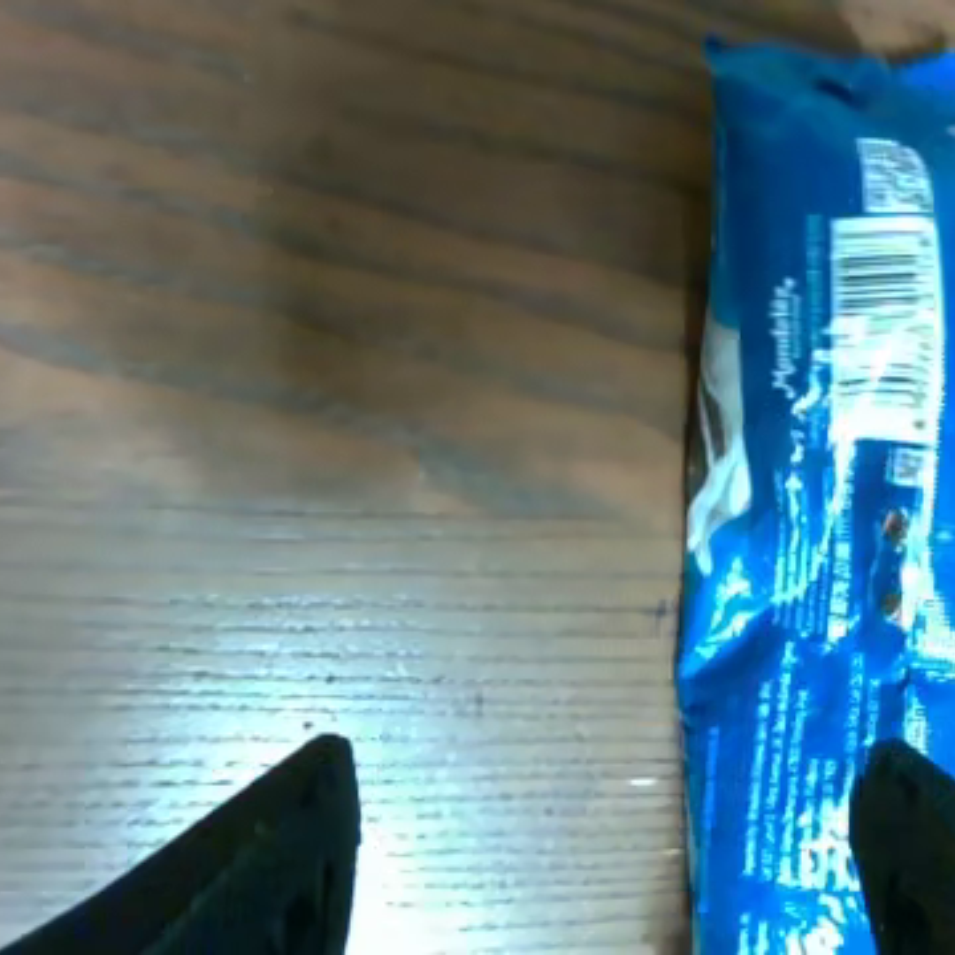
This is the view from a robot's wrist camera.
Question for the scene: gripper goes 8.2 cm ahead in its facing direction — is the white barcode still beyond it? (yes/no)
No
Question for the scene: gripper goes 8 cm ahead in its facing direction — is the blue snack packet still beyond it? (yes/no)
No
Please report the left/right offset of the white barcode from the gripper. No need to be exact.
4 cm to the right
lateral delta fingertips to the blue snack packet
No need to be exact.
4 cm to the right
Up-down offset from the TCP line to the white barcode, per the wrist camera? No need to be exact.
4 cm up
